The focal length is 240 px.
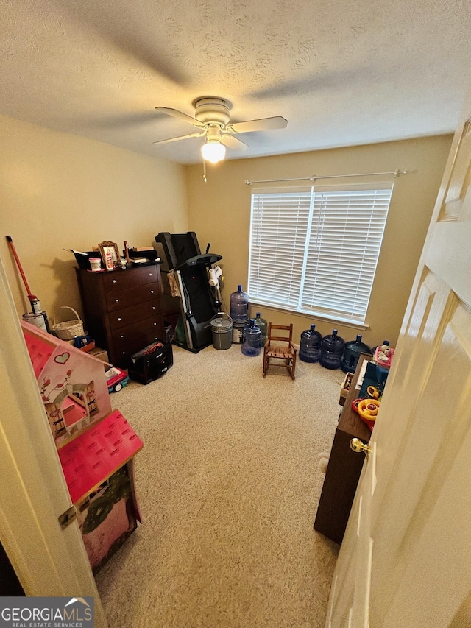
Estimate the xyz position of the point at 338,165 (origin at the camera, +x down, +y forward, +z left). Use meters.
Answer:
(-1.51, 2.46, -1.05)

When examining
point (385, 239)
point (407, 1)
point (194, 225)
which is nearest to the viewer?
point (407, 1)

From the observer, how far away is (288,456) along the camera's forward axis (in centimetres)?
178

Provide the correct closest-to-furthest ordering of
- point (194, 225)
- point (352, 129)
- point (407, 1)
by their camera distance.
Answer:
1. point (407, 1)
2. point (352, 129)
3. point (194, 225)

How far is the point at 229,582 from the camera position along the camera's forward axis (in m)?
1.16

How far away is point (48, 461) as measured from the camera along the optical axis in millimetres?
568

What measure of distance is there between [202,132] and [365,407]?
2321mm

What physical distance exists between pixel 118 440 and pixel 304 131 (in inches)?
99.2

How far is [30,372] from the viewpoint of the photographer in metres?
0.51

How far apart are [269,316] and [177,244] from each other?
157 cm

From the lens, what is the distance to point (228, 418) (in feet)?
6.93

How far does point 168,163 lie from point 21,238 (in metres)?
1.93

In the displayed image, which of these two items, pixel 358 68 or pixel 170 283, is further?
pixel 170 283

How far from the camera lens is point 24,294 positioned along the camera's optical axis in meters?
2.21

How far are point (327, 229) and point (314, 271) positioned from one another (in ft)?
1.60

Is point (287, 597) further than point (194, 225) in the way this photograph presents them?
No

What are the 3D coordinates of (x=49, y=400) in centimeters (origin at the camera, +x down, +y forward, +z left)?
(31, 88, 67)

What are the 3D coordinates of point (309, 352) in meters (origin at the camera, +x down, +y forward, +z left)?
(0.47, 2.97, -0.91)

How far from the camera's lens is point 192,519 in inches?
55.1

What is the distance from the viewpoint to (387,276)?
98.7 inches

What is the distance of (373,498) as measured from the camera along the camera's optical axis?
0.65 m

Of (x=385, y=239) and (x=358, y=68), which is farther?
(x=385, y=239)

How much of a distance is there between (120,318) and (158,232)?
1407mm
